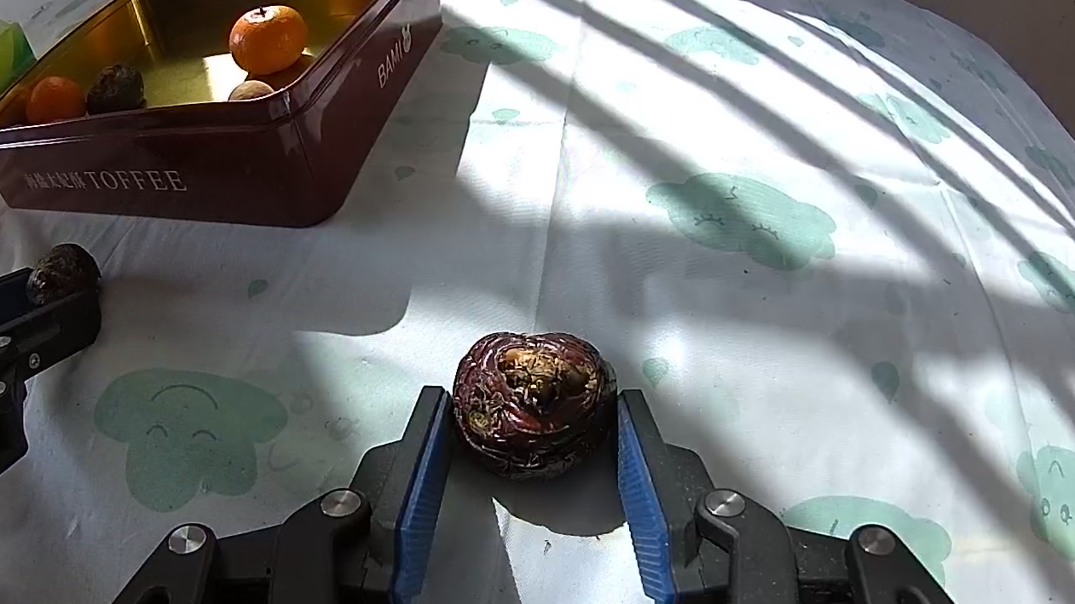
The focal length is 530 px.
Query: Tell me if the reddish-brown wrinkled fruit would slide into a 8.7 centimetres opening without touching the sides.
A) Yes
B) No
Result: A)
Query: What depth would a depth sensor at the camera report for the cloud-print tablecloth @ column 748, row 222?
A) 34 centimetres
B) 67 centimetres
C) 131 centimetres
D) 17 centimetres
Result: D)
